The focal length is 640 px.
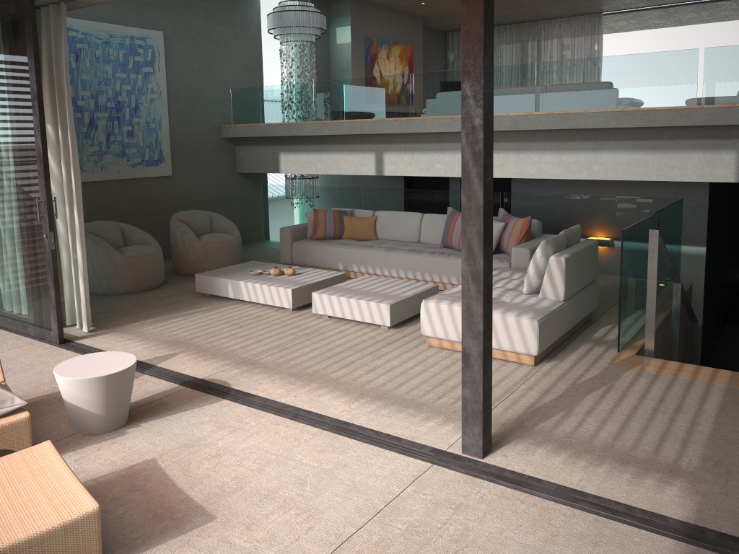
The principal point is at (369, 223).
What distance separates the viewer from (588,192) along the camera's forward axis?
8887mm

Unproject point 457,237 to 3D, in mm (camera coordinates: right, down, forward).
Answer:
(1012, 163, 7303)

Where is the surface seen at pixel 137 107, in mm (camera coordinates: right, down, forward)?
(-3209, -1601, 8822)

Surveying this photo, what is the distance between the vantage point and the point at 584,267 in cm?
550

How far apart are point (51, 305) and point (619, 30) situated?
1516cm

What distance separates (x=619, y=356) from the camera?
16.2 feet

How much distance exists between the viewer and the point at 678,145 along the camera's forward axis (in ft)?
21.8

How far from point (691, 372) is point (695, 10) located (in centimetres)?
1175

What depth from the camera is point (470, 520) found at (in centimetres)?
291

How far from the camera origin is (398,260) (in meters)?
7.38

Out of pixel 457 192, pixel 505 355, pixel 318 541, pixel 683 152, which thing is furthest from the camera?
pixel 457 192

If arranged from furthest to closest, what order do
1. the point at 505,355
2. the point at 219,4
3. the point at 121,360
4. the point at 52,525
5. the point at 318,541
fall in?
the point at 219,4, the point at 505,355, the point at 121,360, the point at 318,541, the point at 52,525

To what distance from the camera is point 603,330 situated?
5615mm

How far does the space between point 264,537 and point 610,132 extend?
575 centimetres

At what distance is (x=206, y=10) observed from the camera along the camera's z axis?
9734mm

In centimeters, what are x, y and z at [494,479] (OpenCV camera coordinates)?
(63, 129, 321)

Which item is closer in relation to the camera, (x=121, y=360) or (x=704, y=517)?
(x=704, y=517)

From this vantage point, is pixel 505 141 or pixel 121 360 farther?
pixel 505 141

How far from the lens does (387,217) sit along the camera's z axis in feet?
27.3

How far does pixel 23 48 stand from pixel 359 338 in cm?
372

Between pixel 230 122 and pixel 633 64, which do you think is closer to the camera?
pixel 633 64

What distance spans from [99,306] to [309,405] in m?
3.65

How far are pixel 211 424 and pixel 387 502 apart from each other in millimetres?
1390
